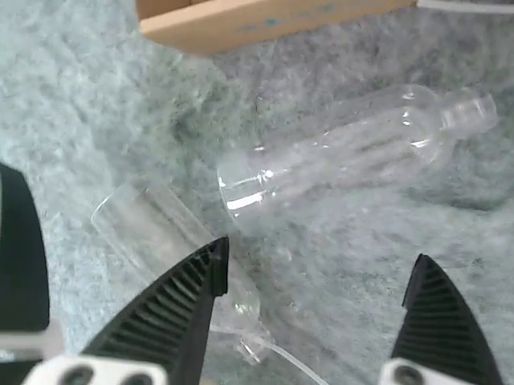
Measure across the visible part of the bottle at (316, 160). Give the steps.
Actual span ≈ 13.9 cm
Endpoints: (220, 192), (494, 103)
Span in the image = √((494 - 220)² + (192 - 103)²) = 288 px
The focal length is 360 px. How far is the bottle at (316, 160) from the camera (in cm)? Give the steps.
Distance = focal length · actual span / span in the image = 360 · 13.9 / 288 = 17.4 cm
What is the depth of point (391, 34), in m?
0.166
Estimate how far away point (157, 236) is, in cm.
22.2
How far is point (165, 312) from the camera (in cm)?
9.4
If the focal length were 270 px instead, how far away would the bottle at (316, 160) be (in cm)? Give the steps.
Distance = focal length · actual span / span in the image = 270 · 13.9 / 288 = 13.0 cm
